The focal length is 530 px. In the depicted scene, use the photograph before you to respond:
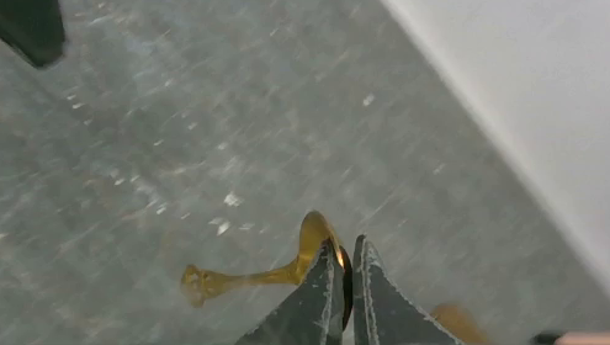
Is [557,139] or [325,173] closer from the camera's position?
[325,173]

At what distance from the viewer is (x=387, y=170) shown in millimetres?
486

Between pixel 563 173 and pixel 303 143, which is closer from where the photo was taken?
pixel 303 143

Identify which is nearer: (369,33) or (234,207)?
(234,207)

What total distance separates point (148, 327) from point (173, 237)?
60 mm

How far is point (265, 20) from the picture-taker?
20.24 inches

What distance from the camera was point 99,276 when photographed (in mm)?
313

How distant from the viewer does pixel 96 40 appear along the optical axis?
1.327 ft

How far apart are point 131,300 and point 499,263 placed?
340 millimetres

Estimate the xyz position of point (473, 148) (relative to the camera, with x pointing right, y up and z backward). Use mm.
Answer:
(188, 27, -578)

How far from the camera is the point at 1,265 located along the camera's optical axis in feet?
0.960

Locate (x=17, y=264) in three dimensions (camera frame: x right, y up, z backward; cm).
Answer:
(-15.2, -4.9, -29.7)

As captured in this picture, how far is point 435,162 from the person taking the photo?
0.530 meters

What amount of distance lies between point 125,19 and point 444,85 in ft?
1.171

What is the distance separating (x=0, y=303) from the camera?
0.282 m

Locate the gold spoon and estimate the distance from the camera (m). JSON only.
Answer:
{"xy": [244, 280], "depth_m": 0.354}

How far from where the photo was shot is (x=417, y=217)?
47.1 centimetres

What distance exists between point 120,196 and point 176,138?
6.5 centimetres
